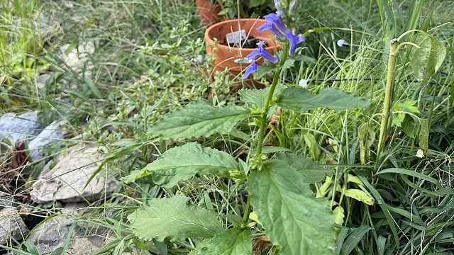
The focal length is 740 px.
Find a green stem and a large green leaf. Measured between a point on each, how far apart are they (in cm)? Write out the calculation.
Green stem: at (265, 124), depth: about 105.9 cm
Large green leaf: at (186, 165), depth: about 108.0 cm
Difference across the image: about 13.0 cm
Depth difference = 108.0 - 105.9 = 2.1 cm
Total distance = sqrt(difference across the image^2 + depth difference^2) = sqrt(13.0^2 + 2.1^2) = 13.2 cm
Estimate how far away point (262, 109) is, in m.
1.038
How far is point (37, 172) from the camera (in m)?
1.478
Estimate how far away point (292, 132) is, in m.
1.376
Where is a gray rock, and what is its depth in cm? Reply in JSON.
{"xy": [73, 179], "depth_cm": 143.1}
